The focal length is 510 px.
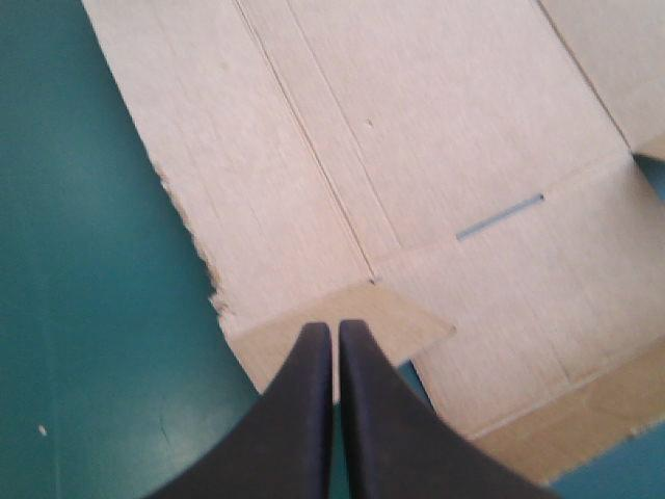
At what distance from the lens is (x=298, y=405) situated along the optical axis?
0.081m

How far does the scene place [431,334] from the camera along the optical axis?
0.259 metres

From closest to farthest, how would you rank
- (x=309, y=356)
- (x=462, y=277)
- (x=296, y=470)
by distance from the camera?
1. (x=296, y=470)
2. (x=309, y=356)
3. (x=462, y=277)

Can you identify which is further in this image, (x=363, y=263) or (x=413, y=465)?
(x=363, y=263)

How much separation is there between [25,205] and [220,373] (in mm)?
175

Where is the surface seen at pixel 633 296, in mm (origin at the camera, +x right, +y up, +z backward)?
(177, -42, -302)

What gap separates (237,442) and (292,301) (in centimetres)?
24.9

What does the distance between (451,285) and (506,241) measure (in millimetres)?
43

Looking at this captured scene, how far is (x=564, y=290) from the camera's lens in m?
0.306

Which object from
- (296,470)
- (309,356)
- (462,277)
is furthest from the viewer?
(462,277)

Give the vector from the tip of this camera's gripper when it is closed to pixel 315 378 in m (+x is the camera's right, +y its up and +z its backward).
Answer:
(-0.004, 0.004, 0.030)

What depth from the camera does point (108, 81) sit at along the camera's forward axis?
0.358 meters

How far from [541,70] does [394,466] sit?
1.052 feet

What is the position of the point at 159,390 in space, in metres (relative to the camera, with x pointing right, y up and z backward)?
(-0.104, -0.103, -0.320)

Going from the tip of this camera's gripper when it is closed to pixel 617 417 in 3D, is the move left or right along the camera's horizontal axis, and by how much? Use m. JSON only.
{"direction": "right", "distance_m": 0.133}

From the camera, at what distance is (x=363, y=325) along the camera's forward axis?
11.0cm

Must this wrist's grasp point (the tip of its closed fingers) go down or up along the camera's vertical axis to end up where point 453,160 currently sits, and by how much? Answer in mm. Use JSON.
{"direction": "up", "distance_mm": 72}

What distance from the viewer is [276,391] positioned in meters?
0.086

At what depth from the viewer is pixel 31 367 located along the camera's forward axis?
1.081 feet

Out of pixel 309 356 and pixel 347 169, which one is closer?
pixel 309 356

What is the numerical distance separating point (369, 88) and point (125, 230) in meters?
0.185

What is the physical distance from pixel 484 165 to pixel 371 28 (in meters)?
0.119

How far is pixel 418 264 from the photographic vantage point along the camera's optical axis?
0.317 m

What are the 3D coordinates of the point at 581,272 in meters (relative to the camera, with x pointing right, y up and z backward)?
(0.150, -0.029, -0.307)

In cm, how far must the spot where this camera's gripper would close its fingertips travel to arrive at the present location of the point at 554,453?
17.4

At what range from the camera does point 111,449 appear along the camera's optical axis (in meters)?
0.316

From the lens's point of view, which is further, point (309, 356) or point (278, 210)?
point (278, 210)
